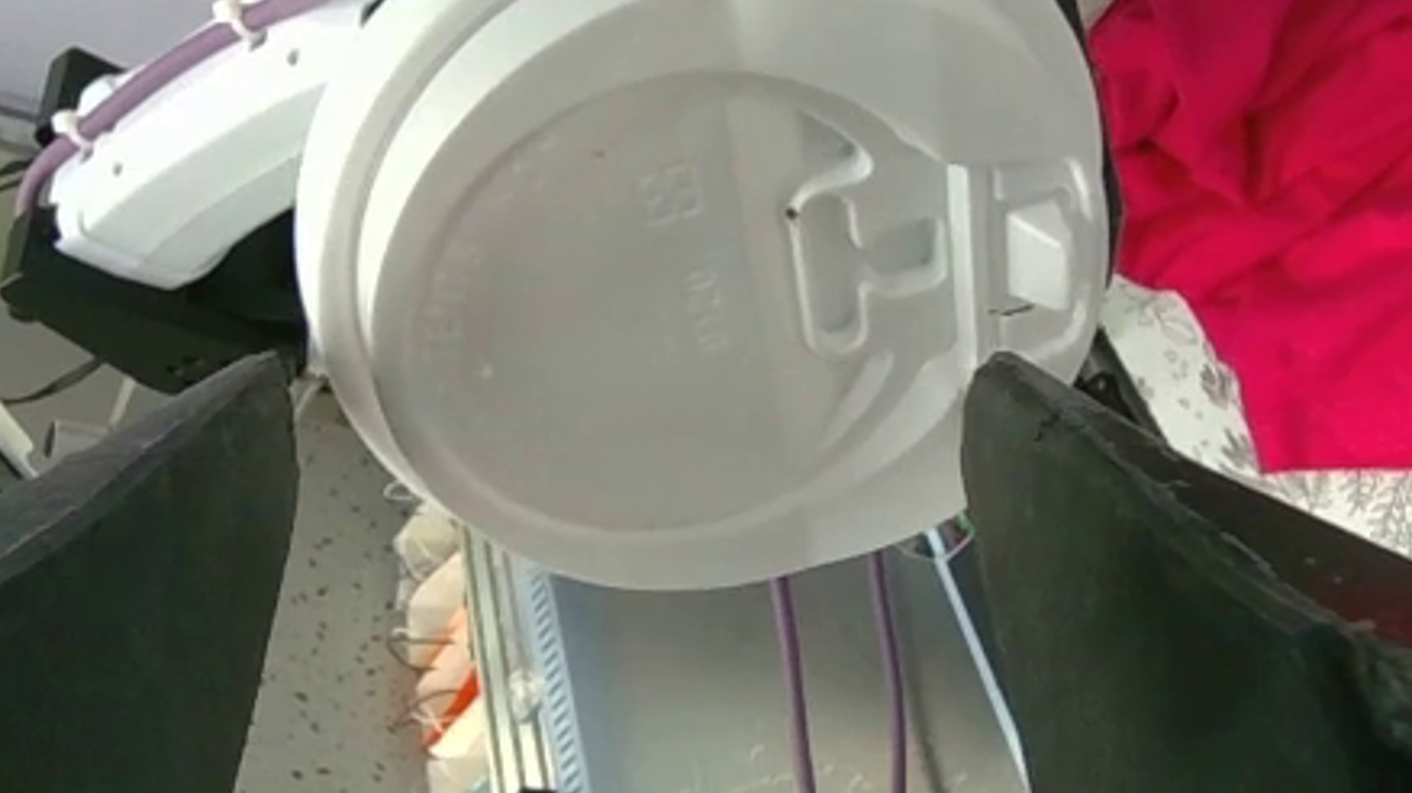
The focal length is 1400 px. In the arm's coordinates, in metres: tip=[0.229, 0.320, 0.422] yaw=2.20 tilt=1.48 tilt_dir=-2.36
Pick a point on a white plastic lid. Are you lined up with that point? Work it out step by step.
White plastic lid: pixel (704, 185)
Spot straight below the gripper: (627, 370)
Gap right in the picture ≈ 0.026 m
Gap up in the picture ≈ 0.008 m
Picture right, in the arm's axes = (cos(yaw), sin(yaw)) = (cos(2.20), sin(2.20)) = (-0.589, 0.808)
Picture up, in the arm's axes = (-sin(yaw), cos(yaw)) = (-0.808, -0.589)
Move = gap right × picture right + gap up × picture up = 0.026 × (-0.589, 0.808) + 0.008 × (-0.808, -0.589) = (-0.022, 0.016) m
Goal = tip + move = (0.229, 0.320) + (-0.022, 0.016) = (0.207, 0.336) m
Length of the move = √((-0.022)² + 0.016²) = 0.027 m
Lined up (within 0.02 m)? 0.027 ≥ 0.02, so no
